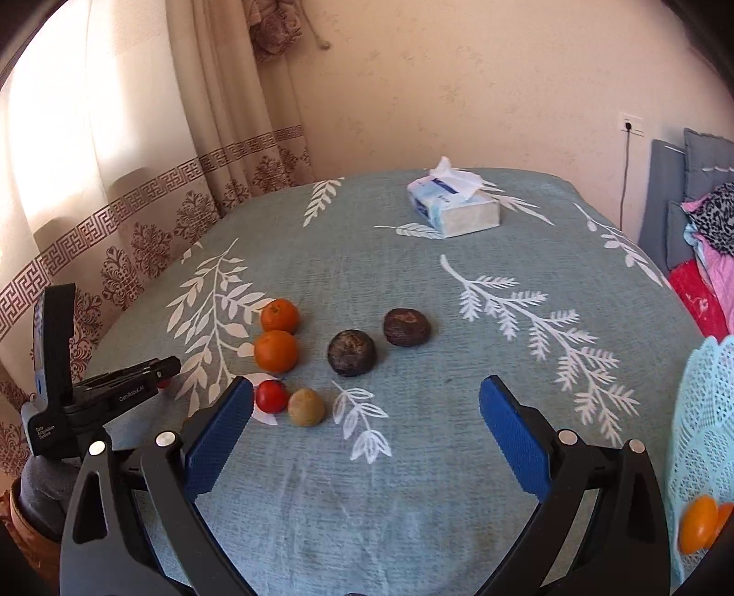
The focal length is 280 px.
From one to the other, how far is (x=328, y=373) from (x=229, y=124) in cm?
71.4

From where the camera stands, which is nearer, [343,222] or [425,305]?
[425,305]

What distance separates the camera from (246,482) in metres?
0.16

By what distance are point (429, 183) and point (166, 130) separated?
1.905ft

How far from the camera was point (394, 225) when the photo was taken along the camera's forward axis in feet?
1.34

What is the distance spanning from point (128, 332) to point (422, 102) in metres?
1.17

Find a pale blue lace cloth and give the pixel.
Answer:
(702, 434)

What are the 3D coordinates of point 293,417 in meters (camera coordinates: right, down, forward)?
(-0.050, 0.083, 0.185)

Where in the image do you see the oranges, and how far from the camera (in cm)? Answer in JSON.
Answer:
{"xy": [277, 351], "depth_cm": 22.6}

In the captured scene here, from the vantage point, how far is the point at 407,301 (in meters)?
0.28

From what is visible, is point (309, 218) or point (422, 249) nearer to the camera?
point (422, 249)

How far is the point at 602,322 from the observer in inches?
7.91

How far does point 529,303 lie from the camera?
0.24 m

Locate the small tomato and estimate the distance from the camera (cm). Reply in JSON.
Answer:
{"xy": [271, 396], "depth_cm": 20.0}

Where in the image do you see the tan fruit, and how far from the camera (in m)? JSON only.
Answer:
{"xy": [306, 407], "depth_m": 0.185}

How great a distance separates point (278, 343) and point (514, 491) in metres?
0.21

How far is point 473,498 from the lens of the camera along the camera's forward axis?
0.428ft

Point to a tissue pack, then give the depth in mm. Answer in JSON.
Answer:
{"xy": [453, 206], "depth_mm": 330}

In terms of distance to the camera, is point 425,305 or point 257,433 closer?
point 257,433

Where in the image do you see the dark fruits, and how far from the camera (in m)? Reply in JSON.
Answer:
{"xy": [352, 353], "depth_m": 0.218}

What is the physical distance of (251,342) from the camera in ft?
0.90

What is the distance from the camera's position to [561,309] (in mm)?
229

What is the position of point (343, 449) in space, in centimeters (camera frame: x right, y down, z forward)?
(-1.4, 10.3, 17.6)
